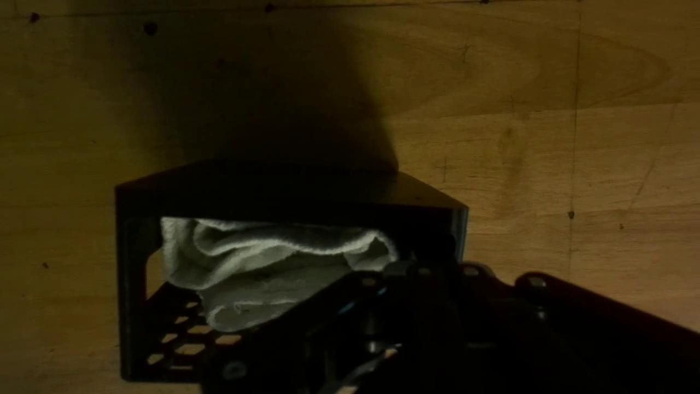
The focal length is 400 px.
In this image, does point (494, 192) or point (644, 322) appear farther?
point (494, 192)

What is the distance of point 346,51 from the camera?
266mm

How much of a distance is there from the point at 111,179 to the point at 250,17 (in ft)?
0.471

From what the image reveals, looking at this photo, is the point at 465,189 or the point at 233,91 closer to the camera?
the point at 233,91

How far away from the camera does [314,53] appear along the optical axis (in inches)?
10.44

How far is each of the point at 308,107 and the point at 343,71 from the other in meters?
0.034

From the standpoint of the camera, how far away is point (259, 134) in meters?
0.274

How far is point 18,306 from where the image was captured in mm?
287

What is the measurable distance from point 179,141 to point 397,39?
0.162 m

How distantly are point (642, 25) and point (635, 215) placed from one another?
0.445 feet

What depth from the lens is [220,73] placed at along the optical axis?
0.866ft

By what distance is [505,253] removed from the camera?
0.999ft

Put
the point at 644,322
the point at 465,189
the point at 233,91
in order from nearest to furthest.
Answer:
the point at 644,322 → the point at 233,91 → the point at 465,189

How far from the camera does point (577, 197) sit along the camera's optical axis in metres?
0.299

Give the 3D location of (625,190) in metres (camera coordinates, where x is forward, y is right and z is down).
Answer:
(0.300, 0.204, -0.007)

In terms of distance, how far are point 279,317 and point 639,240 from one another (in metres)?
0.316

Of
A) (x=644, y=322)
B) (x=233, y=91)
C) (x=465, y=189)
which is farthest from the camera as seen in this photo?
(x=465, y=189)

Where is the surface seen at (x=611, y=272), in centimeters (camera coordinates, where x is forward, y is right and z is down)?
(31.4, 20.3, 5.7)

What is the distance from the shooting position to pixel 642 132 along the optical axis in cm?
29.1

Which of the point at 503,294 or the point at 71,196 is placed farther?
the point at 71,196

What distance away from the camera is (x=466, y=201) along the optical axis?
294mm

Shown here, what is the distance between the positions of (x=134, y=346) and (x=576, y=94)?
12.09 inches

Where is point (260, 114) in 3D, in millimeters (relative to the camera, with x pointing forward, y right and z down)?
(271, -61, -58)
